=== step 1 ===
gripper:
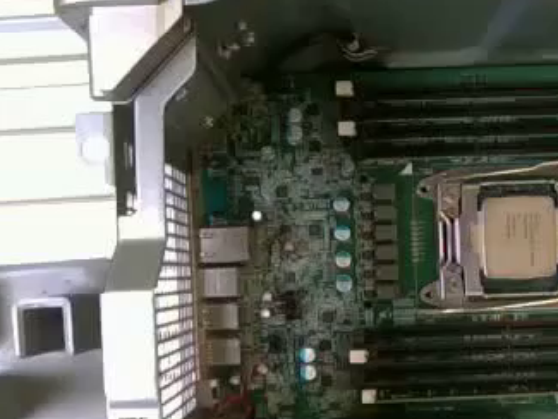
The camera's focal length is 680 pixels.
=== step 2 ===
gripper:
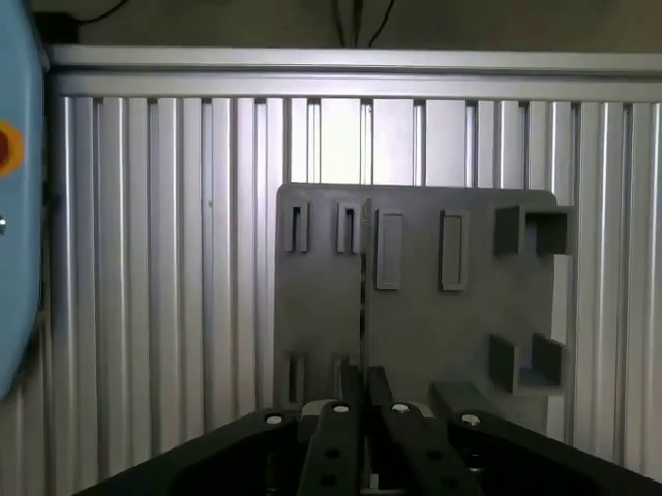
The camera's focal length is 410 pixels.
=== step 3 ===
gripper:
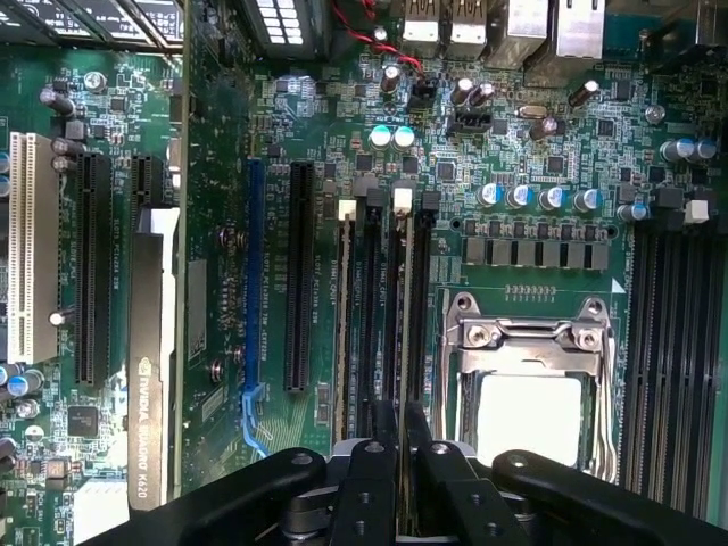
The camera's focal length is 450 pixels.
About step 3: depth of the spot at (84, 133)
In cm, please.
17.5
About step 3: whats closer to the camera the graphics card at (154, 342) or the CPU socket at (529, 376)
graphics card
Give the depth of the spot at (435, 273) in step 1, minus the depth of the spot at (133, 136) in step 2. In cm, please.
4.9
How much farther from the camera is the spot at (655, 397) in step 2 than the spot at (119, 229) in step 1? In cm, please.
8.2
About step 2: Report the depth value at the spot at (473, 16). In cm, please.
109.5
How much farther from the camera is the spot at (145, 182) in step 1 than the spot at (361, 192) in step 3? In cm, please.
5.0
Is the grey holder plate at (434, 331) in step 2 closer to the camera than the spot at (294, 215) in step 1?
Yep.
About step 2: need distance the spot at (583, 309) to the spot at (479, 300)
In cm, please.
8.5
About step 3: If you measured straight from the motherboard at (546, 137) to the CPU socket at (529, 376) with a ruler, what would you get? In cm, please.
9.9
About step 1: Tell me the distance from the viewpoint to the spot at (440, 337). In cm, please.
34.2
